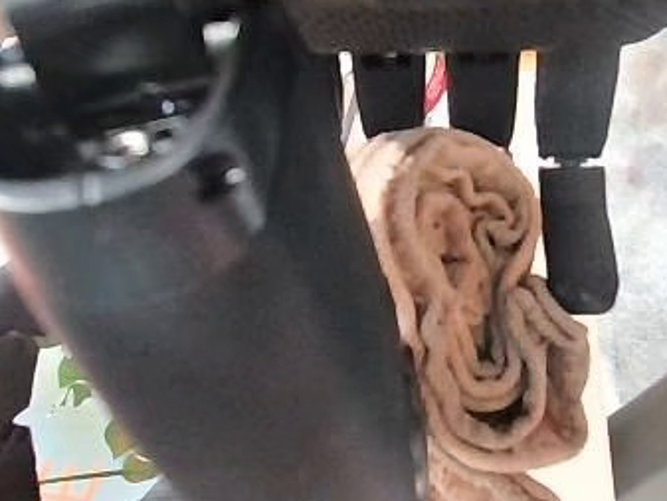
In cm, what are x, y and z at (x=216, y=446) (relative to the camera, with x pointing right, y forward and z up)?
(-1.4, 7.6, -2.3)

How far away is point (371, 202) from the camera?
0.097 metres

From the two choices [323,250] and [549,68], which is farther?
[549,68]

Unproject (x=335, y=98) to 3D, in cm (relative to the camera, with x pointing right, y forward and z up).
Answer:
(0.0, 6.9, 1.8)

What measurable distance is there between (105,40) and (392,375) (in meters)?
0.056

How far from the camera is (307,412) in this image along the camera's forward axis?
77mm

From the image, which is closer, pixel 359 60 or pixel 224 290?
pixel 224 290

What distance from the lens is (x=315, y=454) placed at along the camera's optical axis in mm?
81

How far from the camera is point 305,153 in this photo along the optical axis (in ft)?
0.208

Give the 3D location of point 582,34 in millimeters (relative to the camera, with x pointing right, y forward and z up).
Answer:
(30, 68, 27)

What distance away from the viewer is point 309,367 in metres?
0.073

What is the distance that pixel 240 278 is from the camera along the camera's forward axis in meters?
0.062

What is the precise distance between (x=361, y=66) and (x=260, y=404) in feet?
0.260

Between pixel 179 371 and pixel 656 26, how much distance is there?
66 millimetres

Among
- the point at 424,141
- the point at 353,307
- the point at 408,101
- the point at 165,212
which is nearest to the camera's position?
the point at 165,212

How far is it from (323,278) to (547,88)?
0.077 meters

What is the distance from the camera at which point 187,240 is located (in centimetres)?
5.8

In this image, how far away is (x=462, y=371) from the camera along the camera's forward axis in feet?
0.314

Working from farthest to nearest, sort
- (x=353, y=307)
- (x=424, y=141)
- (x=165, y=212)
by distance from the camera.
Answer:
1. (x=424, y=141)
2. (x=353, y=307)
3. (x=165, y=212)

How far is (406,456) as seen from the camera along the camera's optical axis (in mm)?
93

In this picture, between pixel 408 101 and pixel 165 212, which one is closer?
pixel 165 212

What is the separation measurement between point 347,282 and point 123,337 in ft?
0.081

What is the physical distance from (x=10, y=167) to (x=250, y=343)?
0.091 ft
